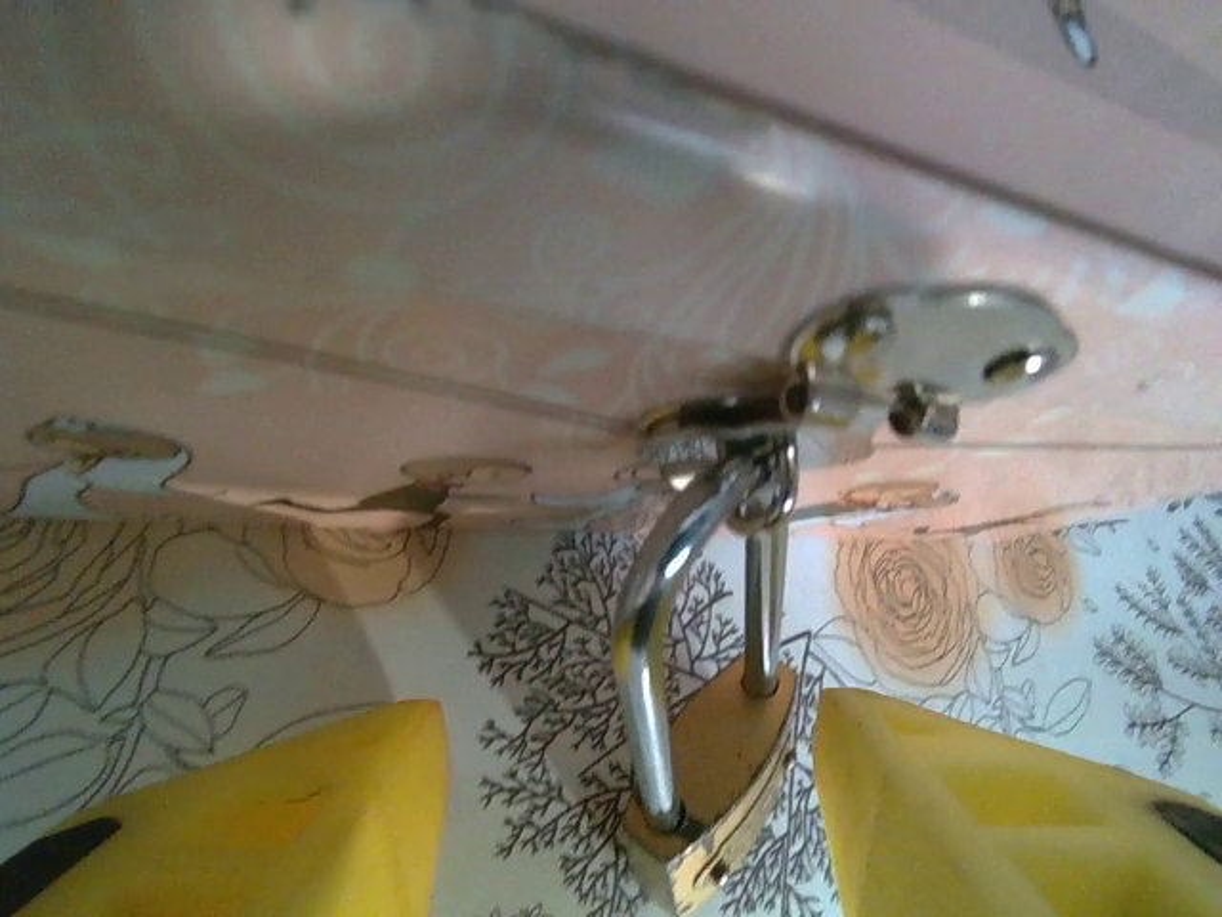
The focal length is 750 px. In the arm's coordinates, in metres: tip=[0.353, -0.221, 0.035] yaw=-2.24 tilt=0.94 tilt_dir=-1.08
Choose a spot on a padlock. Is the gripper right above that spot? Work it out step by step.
Padlock: pixel (716, 793)
Going straight down, the gripper lands at: (573, 736)
Error right in the image ≈ 0.007 m
Error up in the image ≈ -0.007 m
Image right, in the arm's axes = (cos(yaw), sin(yaw)) = (cos(-2.24), sin(-2.24)) = (-0.620, -0.784)
Image up, in the arm's axes = (-sin(yaw), cos(yaw)) = (0.784, -0.620)
Move = error right × image right + error up × image up = 0.007 × (-0.620, -0.784) + (-0.007) × (0.784, -0.620) = (-0.010, -0.001) m
New position = tip + move = (0.353, -0.221) + (-0.010, -0.001) = (0.343, -0.222) m
Distance to move = √((-0.010)² + (-0.001)²) = 0.010 m
Lined up (within 0.02 m)? 0.010 < 0.02, so yes
